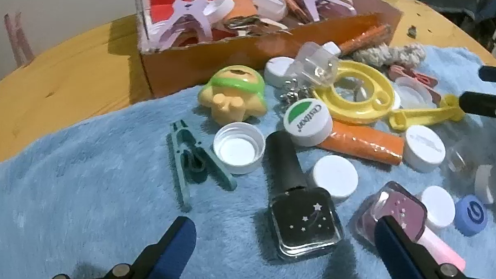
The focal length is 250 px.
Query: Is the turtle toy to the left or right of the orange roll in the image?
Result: Left
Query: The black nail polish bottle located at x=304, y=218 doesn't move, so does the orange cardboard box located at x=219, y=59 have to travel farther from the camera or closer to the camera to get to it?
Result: Closer
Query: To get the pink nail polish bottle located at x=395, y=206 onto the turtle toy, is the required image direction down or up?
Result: Up
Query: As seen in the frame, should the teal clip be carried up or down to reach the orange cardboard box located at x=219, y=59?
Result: Up
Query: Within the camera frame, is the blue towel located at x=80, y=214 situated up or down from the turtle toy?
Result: Down
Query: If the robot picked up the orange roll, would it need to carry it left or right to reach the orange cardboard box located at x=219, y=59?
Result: Left
